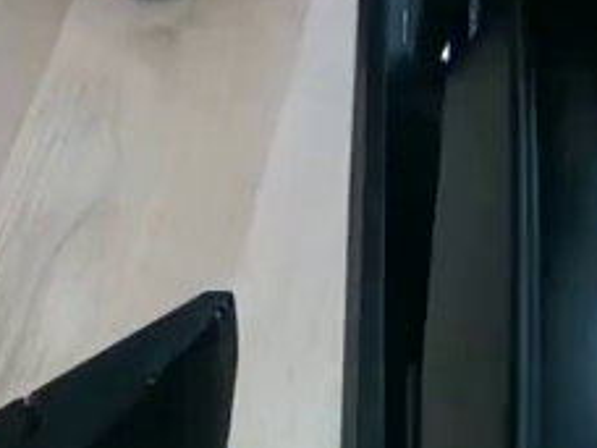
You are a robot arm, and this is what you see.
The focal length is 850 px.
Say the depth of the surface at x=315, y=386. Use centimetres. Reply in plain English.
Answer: From the viewpoint of this photo, the surface at x=315, y=386 is 27.8cm away.
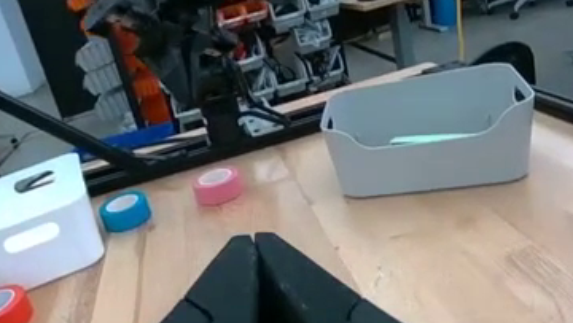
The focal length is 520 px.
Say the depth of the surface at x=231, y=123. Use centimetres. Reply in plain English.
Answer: From the viewpoint of this photo, the surface at x=231, y=123 is 74.6cm away.
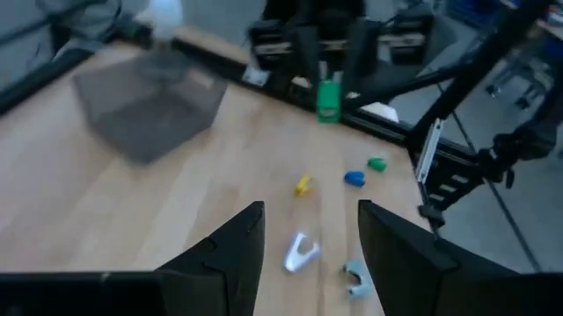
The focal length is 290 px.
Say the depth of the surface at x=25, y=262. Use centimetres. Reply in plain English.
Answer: From the viewpoint of this photo, the surface at x=25, y=262 is 29.6cm away.
